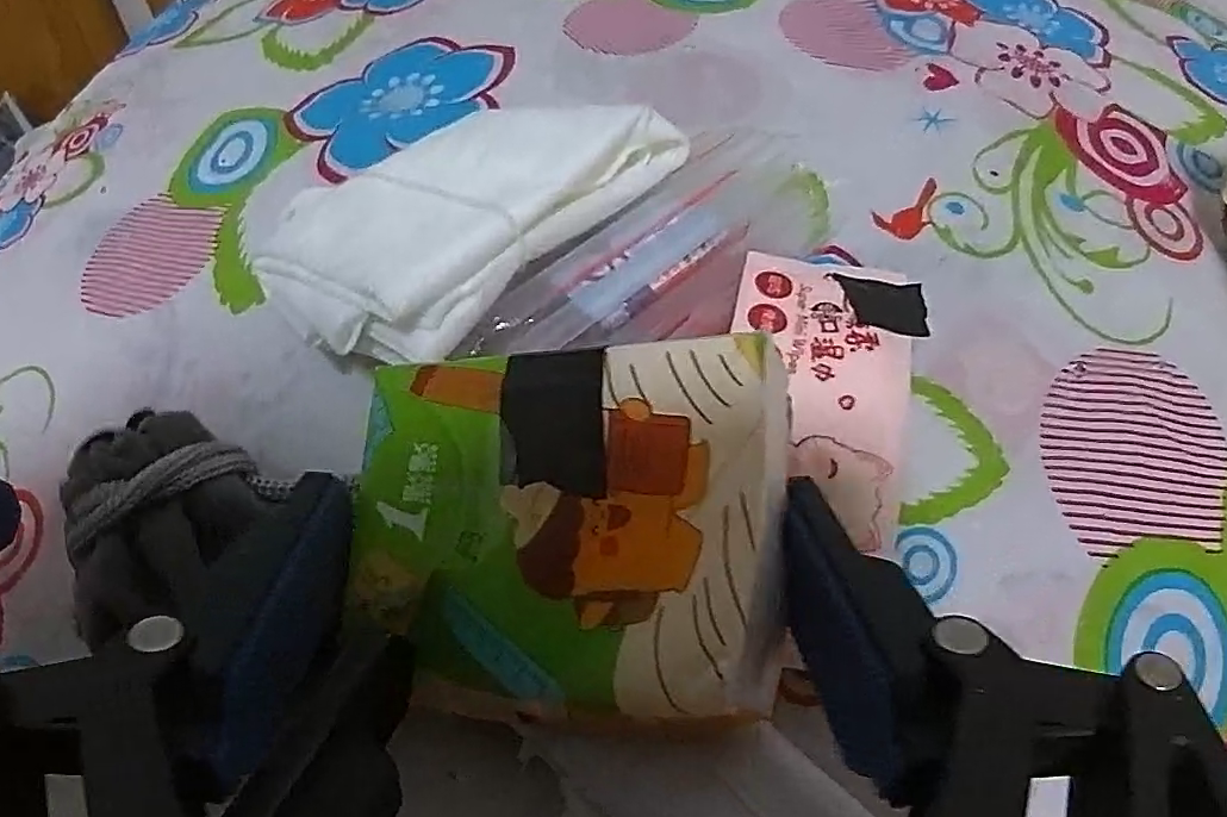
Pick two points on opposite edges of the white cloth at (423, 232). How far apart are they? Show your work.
True span ≈ 8.1 cm
Endpoints: (303, 331), (578, 107)
Span in the image = √((578 - 303)² + (331 - 107)²) = 355 px
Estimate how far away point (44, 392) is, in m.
0.181
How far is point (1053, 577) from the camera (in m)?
0.113
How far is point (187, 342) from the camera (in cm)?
18.8
